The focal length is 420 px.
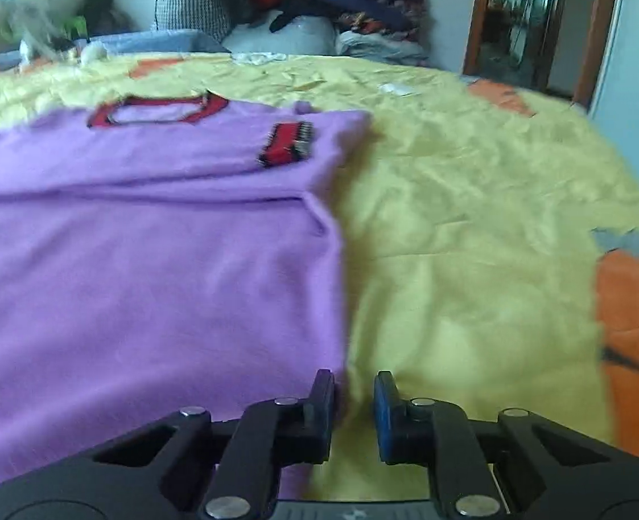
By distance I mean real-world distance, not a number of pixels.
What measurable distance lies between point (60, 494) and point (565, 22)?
168.94 inches

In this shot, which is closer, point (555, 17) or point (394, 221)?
point (394, 221)

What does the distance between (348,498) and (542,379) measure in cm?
9.6

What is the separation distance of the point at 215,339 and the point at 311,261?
6.7 cm

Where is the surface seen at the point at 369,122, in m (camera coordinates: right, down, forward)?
(0.043, -0.125, 0.371)

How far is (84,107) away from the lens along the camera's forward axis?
45.8cm

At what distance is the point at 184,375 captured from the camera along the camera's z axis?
0.494 ft

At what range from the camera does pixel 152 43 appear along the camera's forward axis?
0.940 metres

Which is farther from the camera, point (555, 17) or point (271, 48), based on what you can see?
point (555, 17)

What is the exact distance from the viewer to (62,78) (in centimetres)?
64.9

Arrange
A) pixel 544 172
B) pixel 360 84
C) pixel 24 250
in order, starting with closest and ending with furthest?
1. pixel 24 250
2. pixel 544 172
3. pixel 360 84

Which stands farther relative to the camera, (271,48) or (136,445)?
(271,48)

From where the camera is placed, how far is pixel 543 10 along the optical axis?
10.173 ft

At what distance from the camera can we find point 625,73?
880 mm

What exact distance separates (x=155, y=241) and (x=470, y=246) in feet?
0.598

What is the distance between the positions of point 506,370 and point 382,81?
49.8 centimetres

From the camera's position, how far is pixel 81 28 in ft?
6.976

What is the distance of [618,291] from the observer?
0.203 meters

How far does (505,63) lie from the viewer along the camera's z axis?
3.443 m

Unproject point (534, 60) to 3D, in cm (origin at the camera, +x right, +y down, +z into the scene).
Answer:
(198.5, -193.1, 335.7)

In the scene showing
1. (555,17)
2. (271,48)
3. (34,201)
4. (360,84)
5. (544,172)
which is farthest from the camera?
(555,17)

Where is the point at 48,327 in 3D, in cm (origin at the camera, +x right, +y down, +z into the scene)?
(-13.4, 3.0, 17.7)

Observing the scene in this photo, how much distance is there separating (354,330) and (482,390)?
2.37 inches
